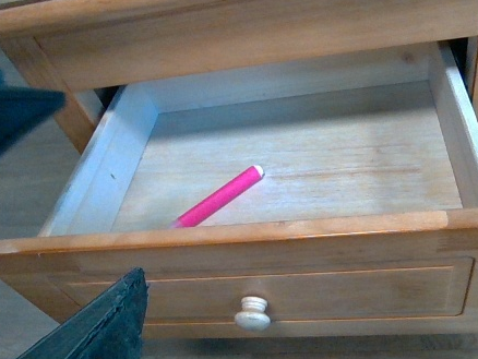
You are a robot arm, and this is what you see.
Q1. I'm trying to figure out if the drawer at x=379, y=226 or the knob is closer to the camera. Which? Use a full sentence.
A1. Checking the drawer at x=379, y=226 against the knob, the one with less depth is the drawer.

Q2. How wide is the knob, so I know how far to open the claw? Use a full sentence.
A2. The knob is approximately 0.8 in in width.

Q3. What is the Euclidean distance between the knob at x=252, y=319 and the drawer at x=379, y=226? Use a full sentence.
A3. The distance of the knob at x=252, y=319 from the drawer at x=379, y=226 is about 4.4 in.

